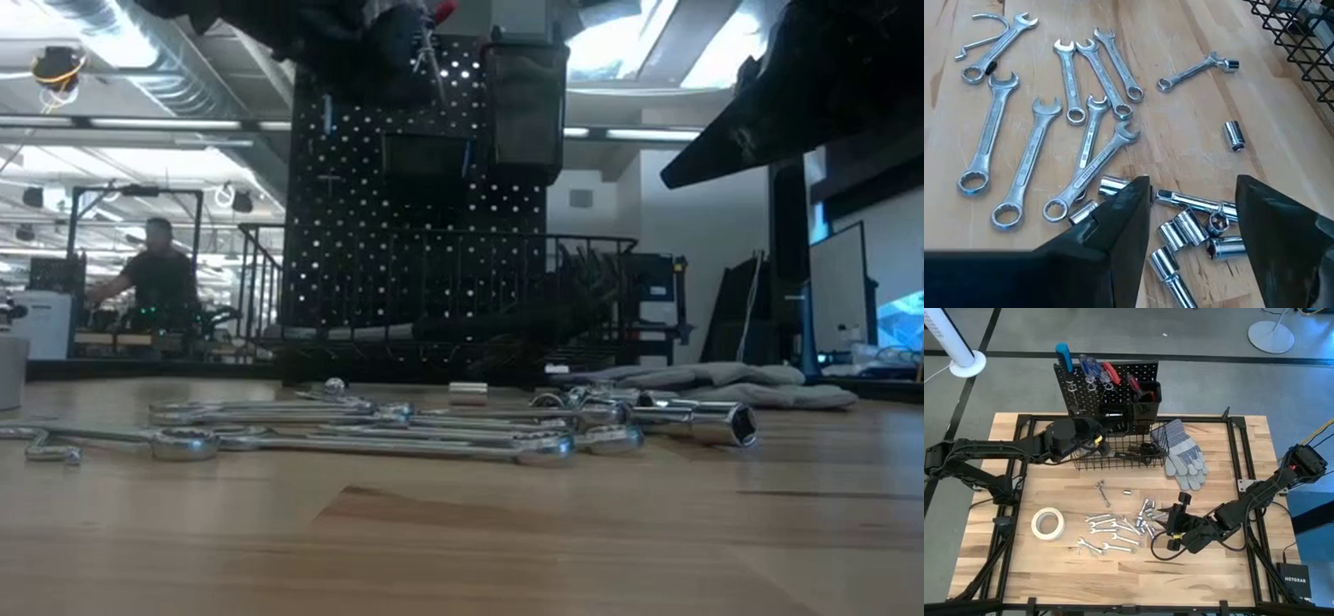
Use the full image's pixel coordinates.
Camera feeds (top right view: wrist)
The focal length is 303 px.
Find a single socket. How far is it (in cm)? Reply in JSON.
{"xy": [1234, 136], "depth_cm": 28.5}
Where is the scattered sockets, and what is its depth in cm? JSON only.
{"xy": [1190, 234], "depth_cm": 21.4}
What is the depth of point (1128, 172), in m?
0.25
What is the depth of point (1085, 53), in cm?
31.2
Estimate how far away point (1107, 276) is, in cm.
5.8
